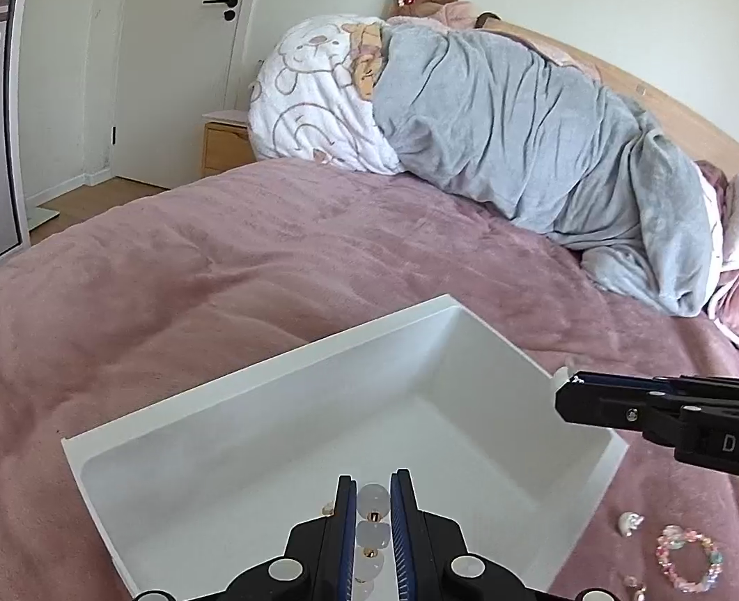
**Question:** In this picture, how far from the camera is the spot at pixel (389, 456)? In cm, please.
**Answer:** It's about 31.2cm away.

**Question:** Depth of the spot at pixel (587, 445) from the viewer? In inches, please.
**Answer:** The depth is 10.6in.

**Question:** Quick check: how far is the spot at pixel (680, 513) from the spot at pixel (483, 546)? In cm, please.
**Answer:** ~22.4cm

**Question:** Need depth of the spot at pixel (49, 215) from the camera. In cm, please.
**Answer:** Looks like 164.9cm.

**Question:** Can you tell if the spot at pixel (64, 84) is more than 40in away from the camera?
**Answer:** Yes

